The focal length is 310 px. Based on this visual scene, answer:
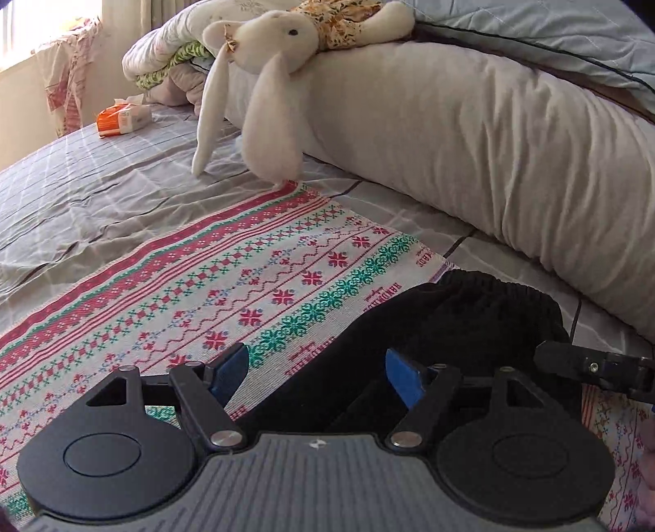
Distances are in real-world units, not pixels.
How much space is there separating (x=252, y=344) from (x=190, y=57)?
0.669 metres

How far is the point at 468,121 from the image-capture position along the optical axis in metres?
0.212

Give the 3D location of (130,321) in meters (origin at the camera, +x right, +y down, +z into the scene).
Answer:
(-0.130, 0.029, 0.180)

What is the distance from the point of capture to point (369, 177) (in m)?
0.333

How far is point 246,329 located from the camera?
0.601 ft

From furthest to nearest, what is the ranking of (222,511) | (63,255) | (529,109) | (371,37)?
(371,37) > (63,255) > (529,109) > (222,511)

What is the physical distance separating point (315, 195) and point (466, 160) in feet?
0.512

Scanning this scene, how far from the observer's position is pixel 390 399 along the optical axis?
135mm

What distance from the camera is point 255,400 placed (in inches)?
5.88

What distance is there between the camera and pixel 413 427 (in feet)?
0.211

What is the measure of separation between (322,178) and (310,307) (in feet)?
0.636

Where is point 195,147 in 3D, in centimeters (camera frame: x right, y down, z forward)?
(-19.9, -21.3, 43.0)

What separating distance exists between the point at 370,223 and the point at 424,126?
0.347ft

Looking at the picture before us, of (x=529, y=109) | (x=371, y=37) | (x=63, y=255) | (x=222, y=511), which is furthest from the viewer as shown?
(x=371, y=37)

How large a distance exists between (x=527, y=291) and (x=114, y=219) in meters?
0.384

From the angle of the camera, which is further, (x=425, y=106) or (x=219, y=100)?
(x=219, y=100)

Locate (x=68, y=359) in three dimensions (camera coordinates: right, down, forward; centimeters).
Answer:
(-17.1, 5.4, 15.1)

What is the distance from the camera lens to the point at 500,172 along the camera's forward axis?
0.693 ft

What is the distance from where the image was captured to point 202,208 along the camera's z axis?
0.940 ft

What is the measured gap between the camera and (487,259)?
0.247 m

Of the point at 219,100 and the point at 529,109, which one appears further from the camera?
the point at 219,100

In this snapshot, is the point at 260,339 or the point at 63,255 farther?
the point at 63,255

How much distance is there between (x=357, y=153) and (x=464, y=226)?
140 mm
